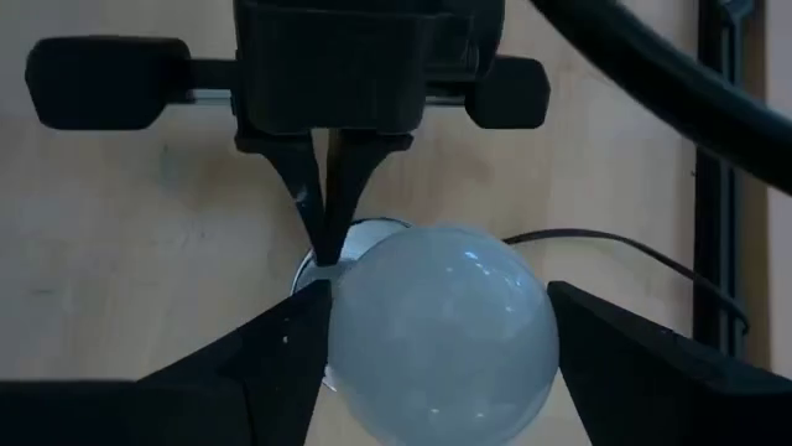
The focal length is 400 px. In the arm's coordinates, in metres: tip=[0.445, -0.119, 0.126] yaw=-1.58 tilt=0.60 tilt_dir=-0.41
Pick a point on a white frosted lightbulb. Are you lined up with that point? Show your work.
White frosted lightbulb: at (441, 328)
Where the gripper would land if lowered vertically: (440, 293)
Offset right in the image ~ -0.005 m
Offset up in the image ~ -0.008 m
Image right, in the arm's axes = (cos(yaw), sin(yaw)) = (cos(-1.58), sin(-1.58)) = (-0.009, -1.000)
Image up, in the arm's axes = (-sin(yaw), cos(yaw)) = (1.000, -0.009)
Move = offset right * image right + offset up * image up = -0.005 * (-0.009, -1.000) + (-0.008) * (1.000, -0.009) = (-0.008, 0.005) m
Target = tip + move = (0.445, -0.119) + (-0.008, 0.005) = (0.437, -0.114) m
Length of the move = sqrt((-0.008)**2 + 0.005**2) = 0.009 m
Lined up (within 0.02 m)? 0.009 < 0.02, so yes
